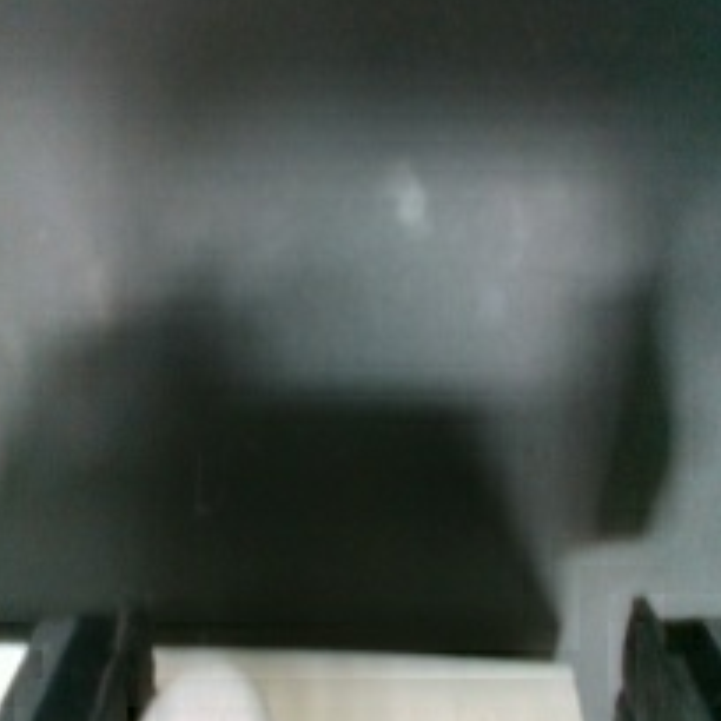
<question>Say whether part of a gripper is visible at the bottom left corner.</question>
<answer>Yes, it is.</answer>
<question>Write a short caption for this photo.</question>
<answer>Blurry grey surface with dark shadows</answer>
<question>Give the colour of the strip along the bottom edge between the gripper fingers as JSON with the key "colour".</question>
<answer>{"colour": "cream"}</answer>
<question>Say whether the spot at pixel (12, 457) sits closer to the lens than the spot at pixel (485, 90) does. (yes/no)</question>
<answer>no</answer>
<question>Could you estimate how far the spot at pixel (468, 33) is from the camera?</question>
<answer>about 6.7 cm</answer>
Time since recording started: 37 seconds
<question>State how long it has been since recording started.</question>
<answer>It has been 37 seconds since recording started.</answer>
